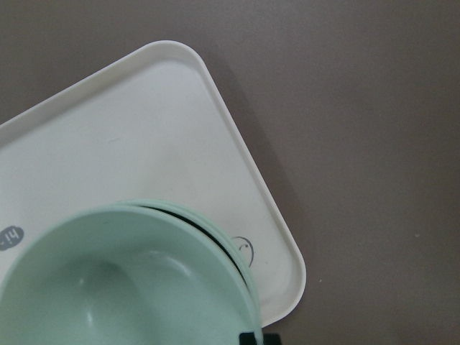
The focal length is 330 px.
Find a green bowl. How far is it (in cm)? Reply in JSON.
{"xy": [125, 274], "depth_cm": 21.7}
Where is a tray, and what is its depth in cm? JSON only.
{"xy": [144, 129], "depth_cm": 25.8}
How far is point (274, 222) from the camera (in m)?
0.242
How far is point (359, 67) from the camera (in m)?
0.244
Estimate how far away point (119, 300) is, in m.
0.216
